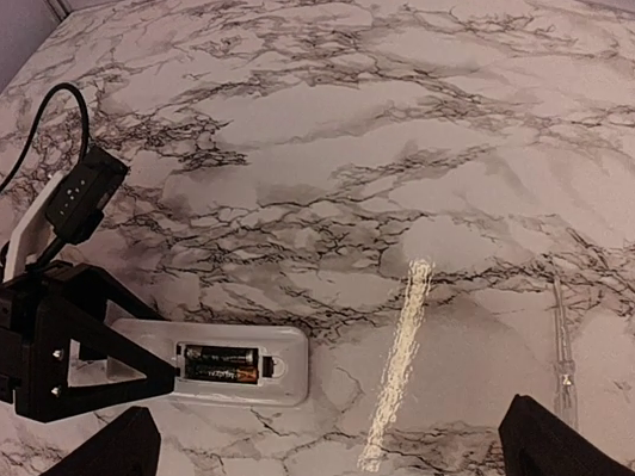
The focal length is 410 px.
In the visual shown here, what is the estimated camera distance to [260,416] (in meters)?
0.238

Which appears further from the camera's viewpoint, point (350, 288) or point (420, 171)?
point (420, 171)

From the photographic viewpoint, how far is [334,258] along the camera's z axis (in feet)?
0.918

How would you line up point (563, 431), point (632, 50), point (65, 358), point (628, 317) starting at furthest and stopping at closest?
1. point (632, 50)
2. point (628, 317)
3. point (65, 358)
4. point (563, 431)

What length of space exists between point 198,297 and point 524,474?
0.803 ft

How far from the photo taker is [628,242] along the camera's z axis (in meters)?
0.239

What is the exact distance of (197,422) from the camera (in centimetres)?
24.2

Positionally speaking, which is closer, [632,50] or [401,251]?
[401,251]

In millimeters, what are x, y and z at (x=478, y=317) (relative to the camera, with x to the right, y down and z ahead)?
(100, 51, 242)

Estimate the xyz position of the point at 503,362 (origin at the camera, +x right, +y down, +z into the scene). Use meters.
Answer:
(0.112, 0.076, 0.226)

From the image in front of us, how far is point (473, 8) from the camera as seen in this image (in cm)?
38.8

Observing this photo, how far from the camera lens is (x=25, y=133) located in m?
0.444

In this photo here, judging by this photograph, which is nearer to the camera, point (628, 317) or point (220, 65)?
point (628, 317)

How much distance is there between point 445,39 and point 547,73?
107 millimetres

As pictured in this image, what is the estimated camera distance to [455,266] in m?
0.260

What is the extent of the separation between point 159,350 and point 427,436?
17.0 cm

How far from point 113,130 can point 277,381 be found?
324mm

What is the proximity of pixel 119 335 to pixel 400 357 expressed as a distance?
0.527 ft

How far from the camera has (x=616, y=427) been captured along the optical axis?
0.188 metres

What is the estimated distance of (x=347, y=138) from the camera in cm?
32.7

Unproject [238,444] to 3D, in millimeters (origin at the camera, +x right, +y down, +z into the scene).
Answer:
(-49, 129, 232)

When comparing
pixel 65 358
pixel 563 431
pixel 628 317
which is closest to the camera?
pixel 563 431

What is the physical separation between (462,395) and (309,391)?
0.302 feet
